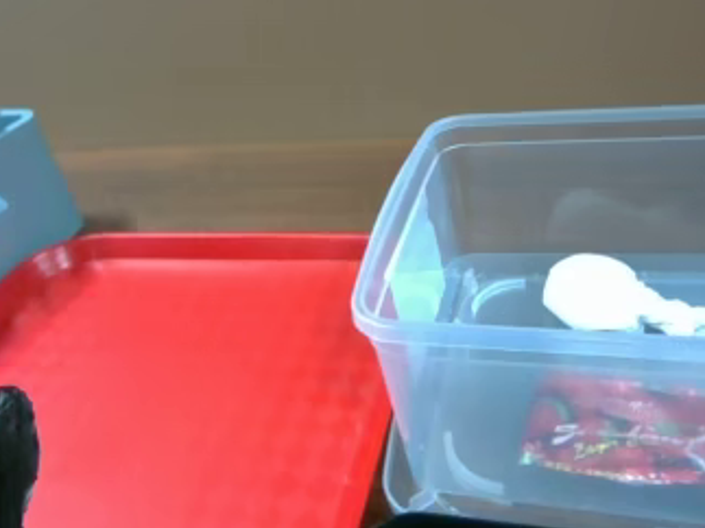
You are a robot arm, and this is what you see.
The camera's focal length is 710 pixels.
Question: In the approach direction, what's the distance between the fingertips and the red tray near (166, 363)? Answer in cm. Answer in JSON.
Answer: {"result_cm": 24.7}

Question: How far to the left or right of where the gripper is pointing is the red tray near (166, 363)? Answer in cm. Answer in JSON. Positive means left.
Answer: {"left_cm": 12.1}

